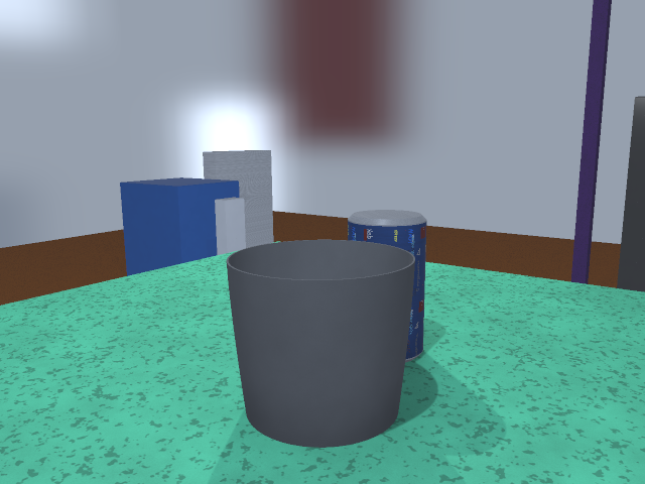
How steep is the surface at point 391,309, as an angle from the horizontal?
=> 86 degrees
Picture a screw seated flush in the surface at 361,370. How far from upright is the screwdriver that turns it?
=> 85 degrees
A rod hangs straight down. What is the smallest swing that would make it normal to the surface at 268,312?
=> 86 degrees
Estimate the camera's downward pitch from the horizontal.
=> 11 degrees
